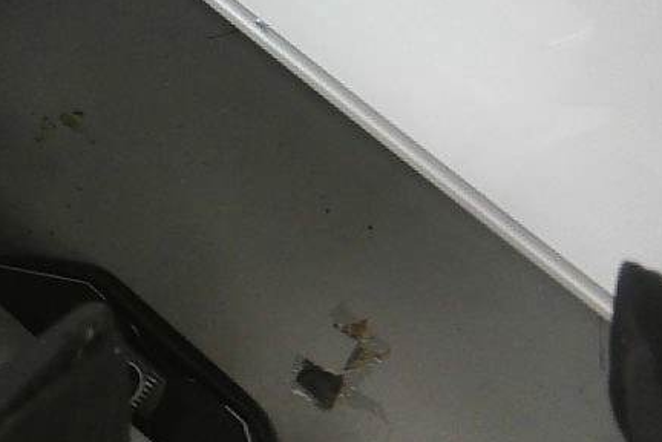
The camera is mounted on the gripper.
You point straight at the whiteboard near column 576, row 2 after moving 94 millimeters to the right and 11 millimeters up.
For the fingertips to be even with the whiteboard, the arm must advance 251 millimeters.
